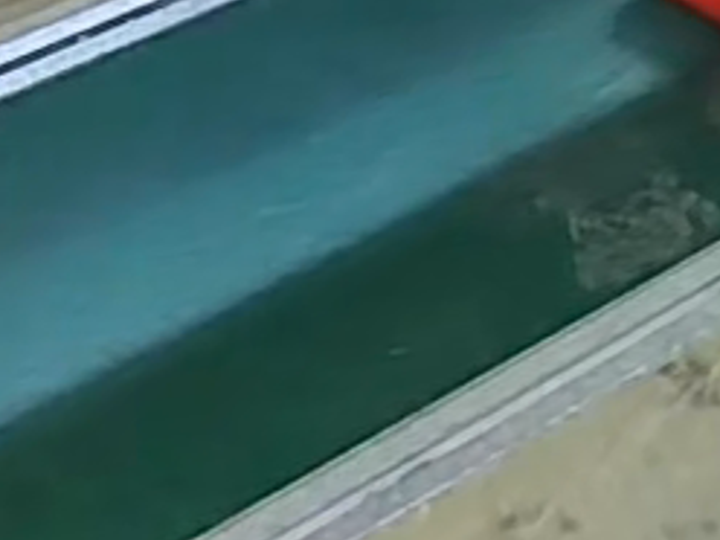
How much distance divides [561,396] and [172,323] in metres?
0.197

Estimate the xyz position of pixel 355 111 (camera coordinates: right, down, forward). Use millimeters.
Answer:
(-2, -86, 880)

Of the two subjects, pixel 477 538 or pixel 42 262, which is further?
pixel 42 262

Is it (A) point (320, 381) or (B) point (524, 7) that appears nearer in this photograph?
(A) point (320, 381)

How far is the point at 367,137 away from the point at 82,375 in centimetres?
20.0

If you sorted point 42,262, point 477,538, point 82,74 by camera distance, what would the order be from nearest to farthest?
point 477,538, point 42,262, point 82,74

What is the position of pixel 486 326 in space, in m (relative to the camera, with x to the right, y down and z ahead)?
(0.063, 0.028, 0.807)

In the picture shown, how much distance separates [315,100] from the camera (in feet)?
2.900

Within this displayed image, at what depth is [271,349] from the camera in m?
0.805

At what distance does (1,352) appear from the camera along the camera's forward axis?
798 millimetres

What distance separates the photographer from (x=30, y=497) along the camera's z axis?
30.12 inches

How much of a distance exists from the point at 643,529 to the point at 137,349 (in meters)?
0.261

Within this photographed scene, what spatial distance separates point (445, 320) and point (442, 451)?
0.223ft

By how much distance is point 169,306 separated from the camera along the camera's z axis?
2.686 ft

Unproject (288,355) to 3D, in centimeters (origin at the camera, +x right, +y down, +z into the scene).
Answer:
(-3.5, 4.2, 80.2)

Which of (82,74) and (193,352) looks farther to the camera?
(82,74)

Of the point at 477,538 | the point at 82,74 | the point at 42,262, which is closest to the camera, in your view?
the point at 477,538

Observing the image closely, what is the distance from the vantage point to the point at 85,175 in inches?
33.60

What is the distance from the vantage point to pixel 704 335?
822 millimetres

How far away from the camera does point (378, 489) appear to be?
2.498 feet

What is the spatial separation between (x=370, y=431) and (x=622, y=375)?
0.433ft

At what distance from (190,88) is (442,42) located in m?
0.145

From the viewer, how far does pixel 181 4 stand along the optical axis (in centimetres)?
97.2
